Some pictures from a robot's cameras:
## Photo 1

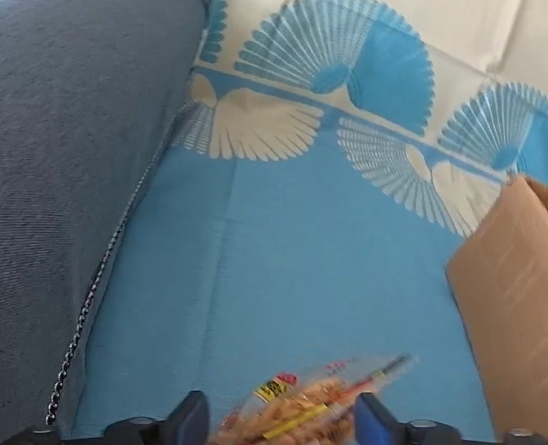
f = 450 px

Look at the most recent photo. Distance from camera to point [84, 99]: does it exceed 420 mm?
No
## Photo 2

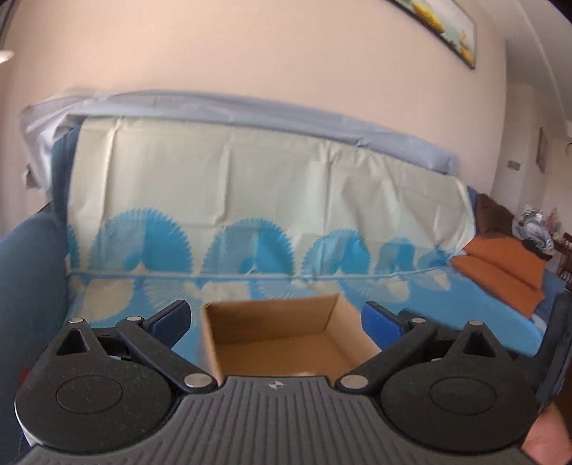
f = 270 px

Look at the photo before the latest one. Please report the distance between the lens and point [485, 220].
Approx. 398 mm
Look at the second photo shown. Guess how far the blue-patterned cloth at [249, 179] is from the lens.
Approx. 698 mm
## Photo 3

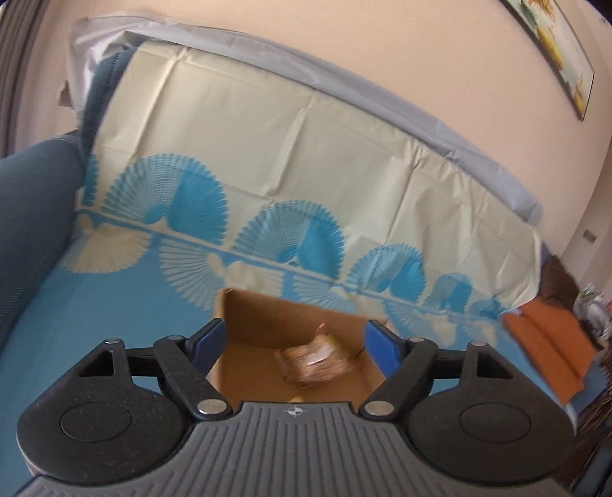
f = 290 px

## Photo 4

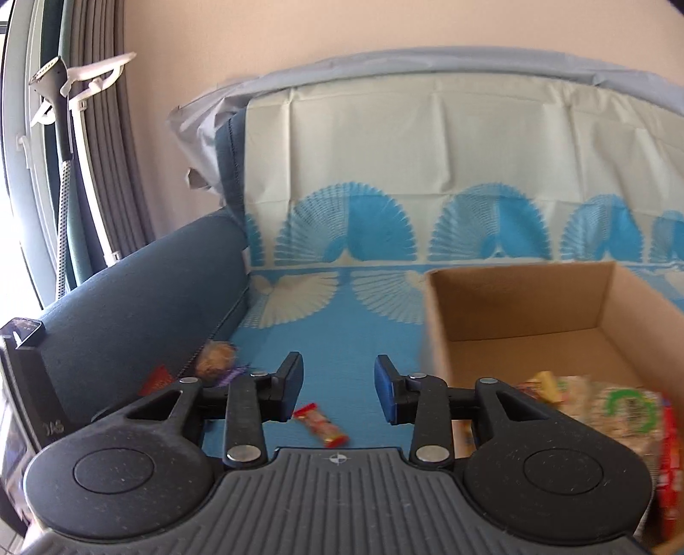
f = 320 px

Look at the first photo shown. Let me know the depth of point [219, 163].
Approx. 461 mm
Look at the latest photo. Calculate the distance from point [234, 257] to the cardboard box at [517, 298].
Approx. 469 mm
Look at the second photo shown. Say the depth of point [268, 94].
Approx. 788 mm
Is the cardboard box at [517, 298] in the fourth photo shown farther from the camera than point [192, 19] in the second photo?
No
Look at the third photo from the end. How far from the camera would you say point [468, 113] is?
Approx. 1180 mm
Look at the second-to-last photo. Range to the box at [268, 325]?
Approx. 406 mm
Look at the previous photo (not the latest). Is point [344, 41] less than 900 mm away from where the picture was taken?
Yes
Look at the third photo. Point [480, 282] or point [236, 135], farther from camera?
Point [480, 282]
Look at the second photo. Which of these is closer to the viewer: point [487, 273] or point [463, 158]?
Point [487, 273]
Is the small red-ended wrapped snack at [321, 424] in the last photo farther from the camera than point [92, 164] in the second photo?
No
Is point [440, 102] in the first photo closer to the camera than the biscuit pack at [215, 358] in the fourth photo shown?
No
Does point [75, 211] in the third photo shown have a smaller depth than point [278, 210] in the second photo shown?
Yes
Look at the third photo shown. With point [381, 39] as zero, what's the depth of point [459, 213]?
Approx. 151 mm
